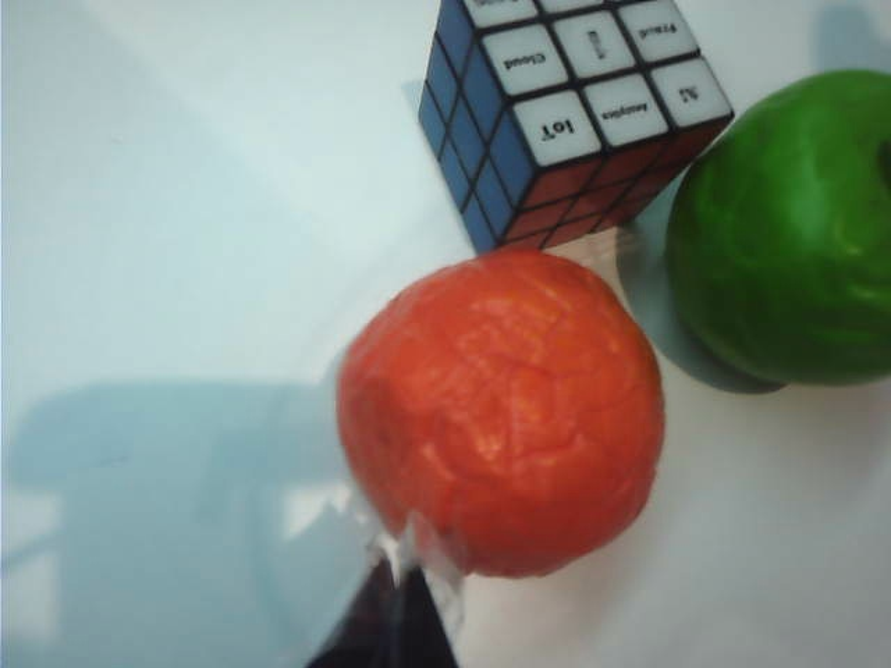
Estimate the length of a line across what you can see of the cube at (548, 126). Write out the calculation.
Actual size ≈ 8.7 cm
Opposite edges: (422, 126), (726, 126)
Size in the image = 726 - 422 = 304 px
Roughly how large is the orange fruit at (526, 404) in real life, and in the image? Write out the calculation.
Actual size ≈ 6.7 cm
Opposite edges: (362, 487), (648, 344)
Size in the image = sqrt((648 - 362)^2 + (487 - 344)^2) = 320 px
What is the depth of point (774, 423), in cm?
20.0
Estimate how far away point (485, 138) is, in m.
0.16
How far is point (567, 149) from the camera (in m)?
0.14
